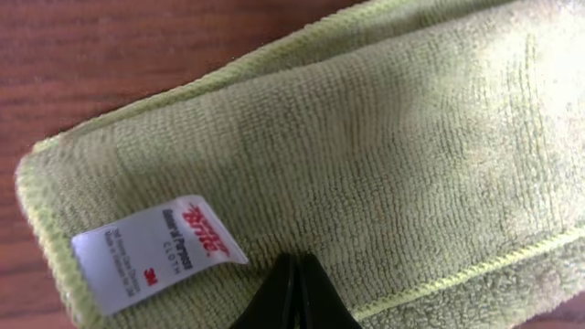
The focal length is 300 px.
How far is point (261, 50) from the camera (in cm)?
9.1
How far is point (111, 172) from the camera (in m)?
0.083
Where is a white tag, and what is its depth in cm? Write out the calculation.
Position in the image: (156, 251)
Edge pixels: (85, 277), (223, 225)
Apparent size = √((223 - 85)² + (277 - 225)²) = 147 px
Actual size ≈ 4.1 cm
Distance from the camera = focal length × actual size / apparent size = 300 × 4.1 / 147 = 8.4 cm
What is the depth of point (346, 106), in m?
0.089
